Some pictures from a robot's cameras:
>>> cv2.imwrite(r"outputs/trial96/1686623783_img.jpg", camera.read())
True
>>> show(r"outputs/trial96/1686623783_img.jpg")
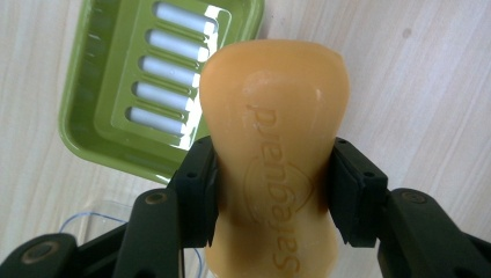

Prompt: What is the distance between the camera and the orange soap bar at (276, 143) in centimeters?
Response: 7.0

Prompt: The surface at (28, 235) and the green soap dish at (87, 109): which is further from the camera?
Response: surface at (28, 235)

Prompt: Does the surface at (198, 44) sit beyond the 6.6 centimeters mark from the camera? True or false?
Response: True.

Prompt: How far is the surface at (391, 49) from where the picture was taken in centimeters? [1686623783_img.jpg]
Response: 17.1

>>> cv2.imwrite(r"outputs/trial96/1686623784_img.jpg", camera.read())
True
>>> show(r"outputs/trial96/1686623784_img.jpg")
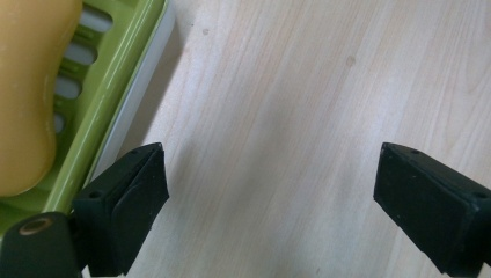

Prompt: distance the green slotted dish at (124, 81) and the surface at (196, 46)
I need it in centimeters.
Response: 4.9

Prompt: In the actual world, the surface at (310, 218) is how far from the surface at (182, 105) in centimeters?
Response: 9.4

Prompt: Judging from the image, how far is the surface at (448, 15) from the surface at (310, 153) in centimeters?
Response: 12.8

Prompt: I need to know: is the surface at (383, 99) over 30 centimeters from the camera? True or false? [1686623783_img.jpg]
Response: False.

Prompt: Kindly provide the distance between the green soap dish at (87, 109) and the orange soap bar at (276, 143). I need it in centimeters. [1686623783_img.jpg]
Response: 13.4

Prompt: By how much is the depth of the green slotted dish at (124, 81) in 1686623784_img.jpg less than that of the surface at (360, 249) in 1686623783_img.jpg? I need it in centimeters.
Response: 10.0

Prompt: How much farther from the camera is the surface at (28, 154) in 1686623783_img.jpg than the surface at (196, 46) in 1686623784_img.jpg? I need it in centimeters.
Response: 4.7

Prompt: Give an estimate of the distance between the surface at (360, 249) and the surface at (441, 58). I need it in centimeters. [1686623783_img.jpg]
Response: 15.2

